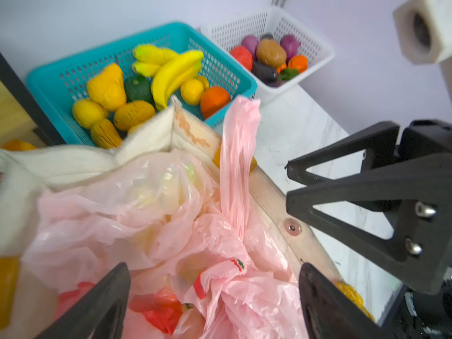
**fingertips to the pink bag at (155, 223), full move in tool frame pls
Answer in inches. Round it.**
left: 2, then down: 1, then forward: 2

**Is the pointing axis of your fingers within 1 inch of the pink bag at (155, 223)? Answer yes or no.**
no

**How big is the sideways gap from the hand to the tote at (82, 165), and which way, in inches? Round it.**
left: 4

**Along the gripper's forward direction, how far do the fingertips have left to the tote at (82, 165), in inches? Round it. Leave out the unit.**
3

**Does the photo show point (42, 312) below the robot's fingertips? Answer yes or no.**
yes

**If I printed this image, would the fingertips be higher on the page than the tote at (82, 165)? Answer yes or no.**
no

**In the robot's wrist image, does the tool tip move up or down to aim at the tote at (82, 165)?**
up

